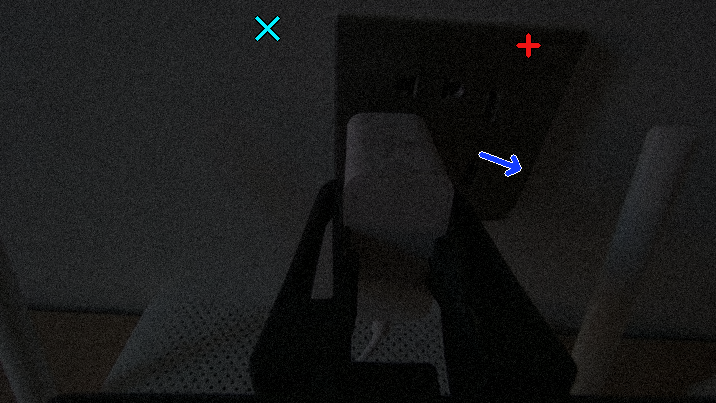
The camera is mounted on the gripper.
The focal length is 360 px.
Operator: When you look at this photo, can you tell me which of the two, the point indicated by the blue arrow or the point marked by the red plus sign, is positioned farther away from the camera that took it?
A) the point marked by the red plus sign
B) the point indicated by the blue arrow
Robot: B)
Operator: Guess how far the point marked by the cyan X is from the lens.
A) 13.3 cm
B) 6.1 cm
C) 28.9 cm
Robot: A)
